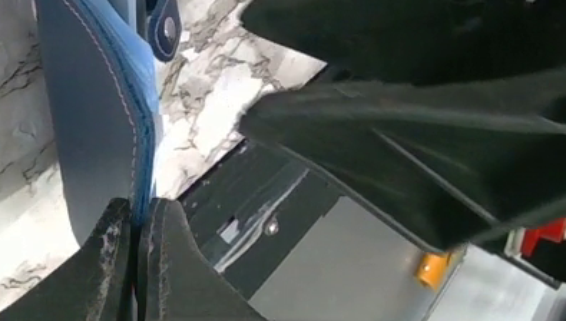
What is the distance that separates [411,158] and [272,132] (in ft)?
0.131

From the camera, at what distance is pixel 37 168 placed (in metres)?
0.234

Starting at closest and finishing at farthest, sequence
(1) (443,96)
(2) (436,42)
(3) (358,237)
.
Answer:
1. (1) (443,96)
2. (2) (436,42)
3. (3) (358,237)

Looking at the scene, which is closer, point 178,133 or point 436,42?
point 436,42

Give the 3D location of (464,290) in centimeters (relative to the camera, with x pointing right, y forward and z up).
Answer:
(75.2, 282.0, -54.6)

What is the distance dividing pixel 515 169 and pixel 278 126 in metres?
0.069

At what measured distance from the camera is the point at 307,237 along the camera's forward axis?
486 mm

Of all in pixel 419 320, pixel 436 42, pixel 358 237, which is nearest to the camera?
pixel 436 42

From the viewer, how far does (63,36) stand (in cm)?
15.2

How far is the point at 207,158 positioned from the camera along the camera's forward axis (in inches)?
13.28

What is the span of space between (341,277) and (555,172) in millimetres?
417

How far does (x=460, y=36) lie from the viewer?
222mm

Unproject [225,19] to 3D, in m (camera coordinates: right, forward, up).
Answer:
(-0.029, 0.309, 0.071)

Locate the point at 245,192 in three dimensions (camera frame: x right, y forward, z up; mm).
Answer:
(-24, 383, -19)

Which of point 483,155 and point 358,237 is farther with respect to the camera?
point 358,237

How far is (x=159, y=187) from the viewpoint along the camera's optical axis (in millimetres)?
309

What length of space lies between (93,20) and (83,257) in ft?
0.198

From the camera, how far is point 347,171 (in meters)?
0.193

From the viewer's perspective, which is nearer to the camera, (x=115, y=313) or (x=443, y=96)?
(x=115, y=313)

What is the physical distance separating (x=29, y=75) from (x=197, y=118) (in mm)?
112

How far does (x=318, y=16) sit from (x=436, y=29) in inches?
1.59

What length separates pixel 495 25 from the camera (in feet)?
0.717

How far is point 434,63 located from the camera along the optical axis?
0.232 meters
